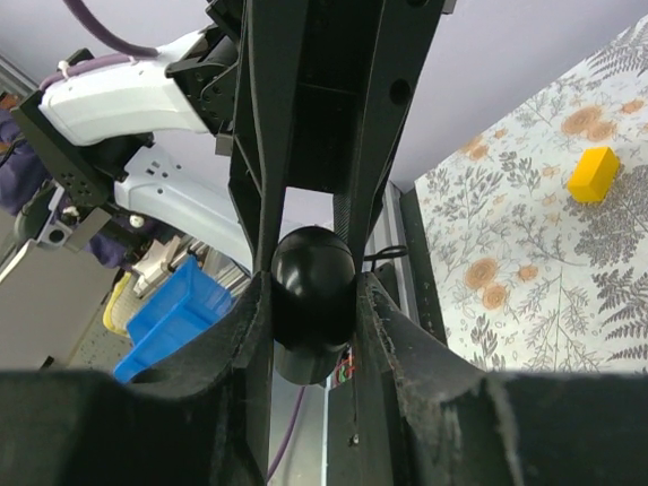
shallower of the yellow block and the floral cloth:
the floral cloth
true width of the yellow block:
3.5 cm
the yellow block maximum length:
5.8 cm
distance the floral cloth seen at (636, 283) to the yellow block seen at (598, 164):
13.0 cm
